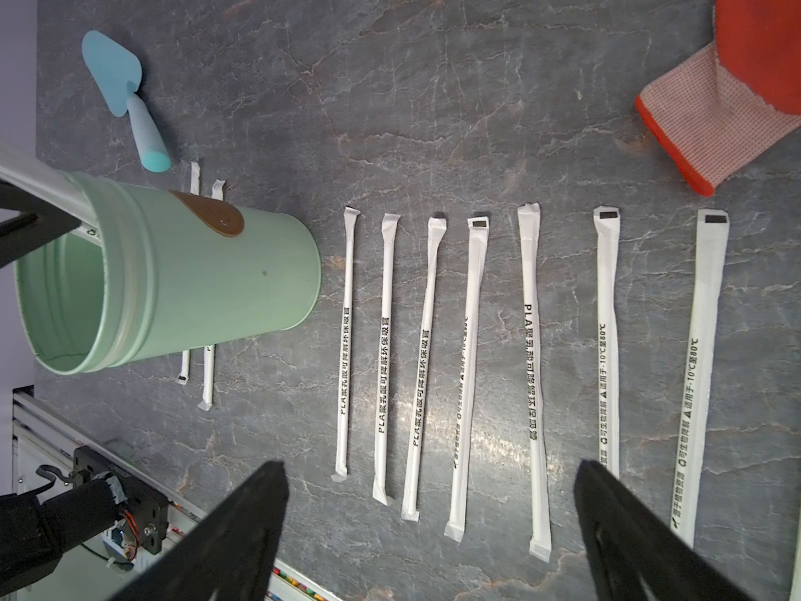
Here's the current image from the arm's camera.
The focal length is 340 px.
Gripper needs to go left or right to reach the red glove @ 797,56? right
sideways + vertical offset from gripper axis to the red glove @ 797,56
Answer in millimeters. 189 to the right; 111 up
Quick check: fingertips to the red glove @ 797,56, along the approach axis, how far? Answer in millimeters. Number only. 144
